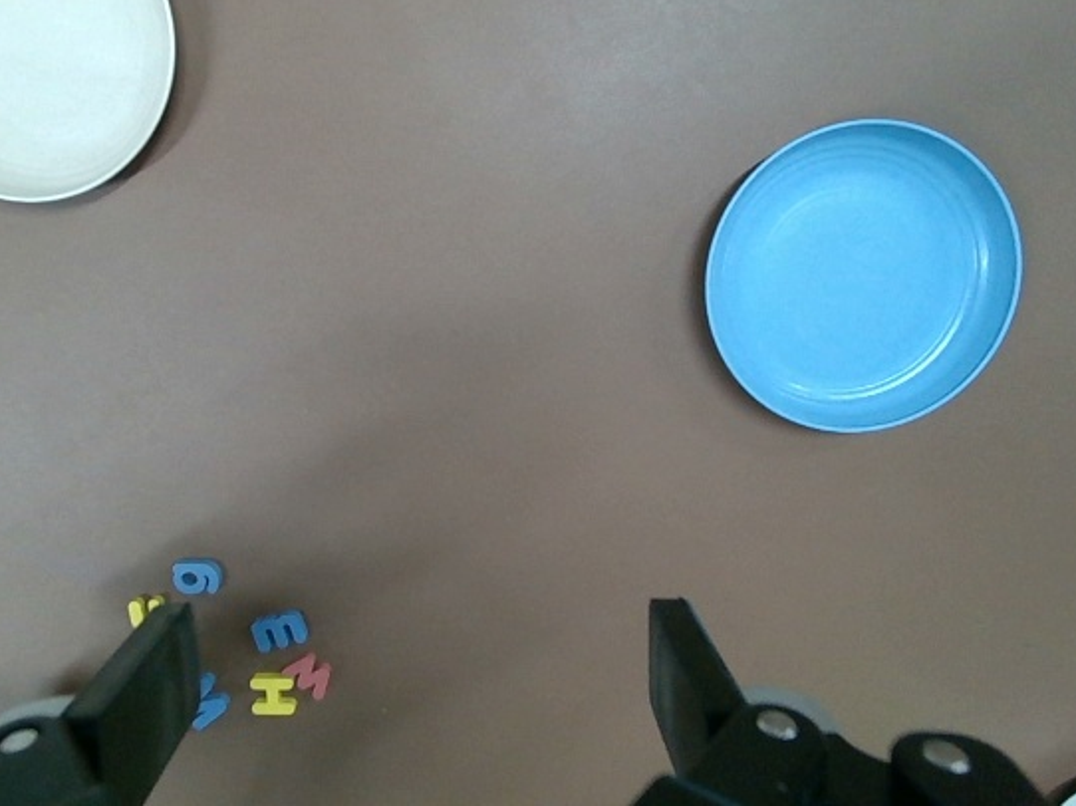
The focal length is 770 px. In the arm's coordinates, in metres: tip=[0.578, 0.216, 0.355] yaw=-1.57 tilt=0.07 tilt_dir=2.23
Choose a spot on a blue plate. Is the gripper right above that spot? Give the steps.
Blue plate: at (860, 276)
Going straight down, the gripper lands at: (483, 336)
Error right in the picture: about 0.248 m
Error up in the picture: about 0.038 m
Picture right, in the arm's axes = (cos(yaw), sin(yaw)) = (cos(-1.57), sin(-1.57)) = (0.001, -1.000)
Picture up, in the arm's axes = (-sin(yaw), cos(yaw)) = (1.000, 0.001)
Move = error right * picture right + error up * picture up = 0.248 * (0.001, -1.000) + 0.038 * (1.000, 0.001) = (0.038, -0.248) m
New position = tip + move = (0.578, 0.216) + (0.038, -0.248) = (0.616, -0.032) m
Distance to move = sqrt(0.038^2 + (-0.248)^2) = 0.251 m
Lined up (within 0.02 m)? 0.251 >= 0.02, so no
